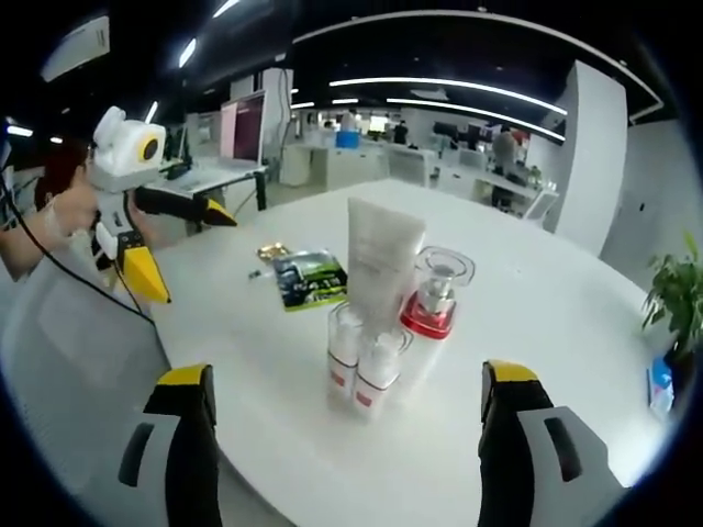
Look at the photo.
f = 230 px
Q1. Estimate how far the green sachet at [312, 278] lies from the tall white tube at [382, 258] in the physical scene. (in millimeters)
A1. 252 millimeters

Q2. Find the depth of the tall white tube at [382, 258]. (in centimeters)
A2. 15.9 centimeters

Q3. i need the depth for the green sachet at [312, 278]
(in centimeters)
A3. 39.4 centimeters

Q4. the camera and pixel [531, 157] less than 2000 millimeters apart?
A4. no

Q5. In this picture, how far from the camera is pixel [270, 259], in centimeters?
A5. 44.2 centimeters

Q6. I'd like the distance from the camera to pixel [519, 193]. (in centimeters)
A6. 170.8 centimeters

